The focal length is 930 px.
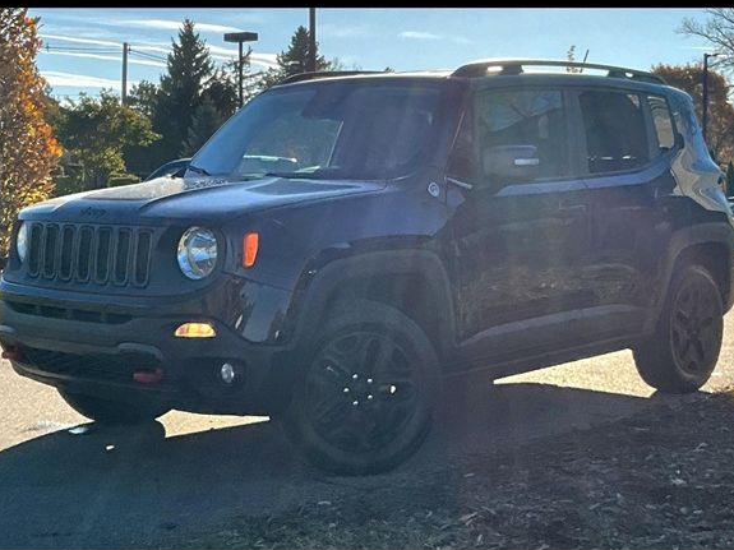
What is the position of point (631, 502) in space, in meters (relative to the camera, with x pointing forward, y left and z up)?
(4.10, -1.17, -1.00)

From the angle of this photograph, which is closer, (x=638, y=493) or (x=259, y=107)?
(x=638, y=493)

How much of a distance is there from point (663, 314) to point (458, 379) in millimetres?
1981

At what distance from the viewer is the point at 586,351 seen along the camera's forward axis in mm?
5723

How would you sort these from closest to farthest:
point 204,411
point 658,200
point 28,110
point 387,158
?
point 204,411 < point 387,158 < point 658,200 < point 28,110

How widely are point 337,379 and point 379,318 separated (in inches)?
14.1

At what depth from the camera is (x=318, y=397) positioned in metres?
4.41

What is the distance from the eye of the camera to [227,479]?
4.65 m

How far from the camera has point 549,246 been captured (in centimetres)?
531

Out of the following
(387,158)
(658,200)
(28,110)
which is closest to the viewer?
(387,158)

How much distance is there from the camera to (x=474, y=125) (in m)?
5.15

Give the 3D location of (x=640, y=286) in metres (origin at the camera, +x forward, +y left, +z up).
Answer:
(5.93, -1.74, -0.07)

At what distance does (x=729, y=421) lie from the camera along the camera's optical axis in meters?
5.50

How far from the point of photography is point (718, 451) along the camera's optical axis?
485 cm

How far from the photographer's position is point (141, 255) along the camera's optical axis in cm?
425

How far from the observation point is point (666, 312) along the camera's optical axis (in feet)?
20.7

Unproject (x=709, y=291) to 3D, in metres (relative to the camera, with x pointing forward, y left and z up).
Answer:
(6.63, -2.44, -0.12)

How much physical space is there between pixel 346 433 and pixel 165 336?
3.37ft

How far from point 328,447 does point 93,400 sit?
5.72 ft

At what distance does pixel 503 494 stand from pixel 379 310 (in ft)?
3.42

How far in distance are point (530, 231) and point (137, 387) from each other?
233cm

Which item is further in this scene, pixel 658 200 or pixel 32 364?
pixel 658 200
